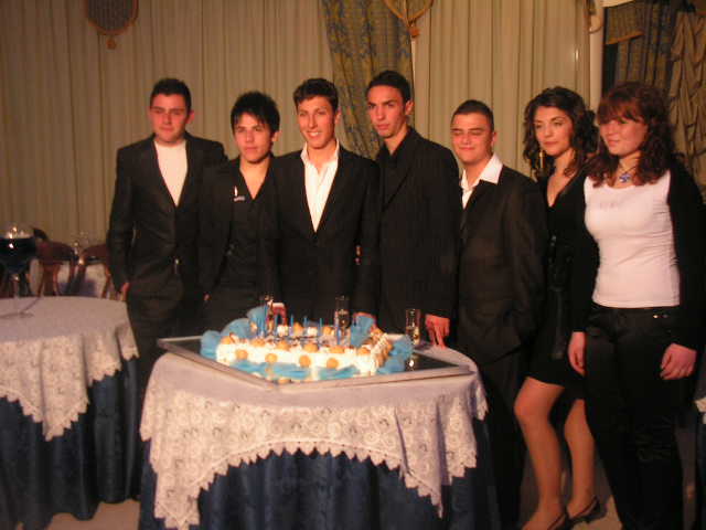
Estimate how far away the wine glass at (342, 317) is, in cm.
338.6
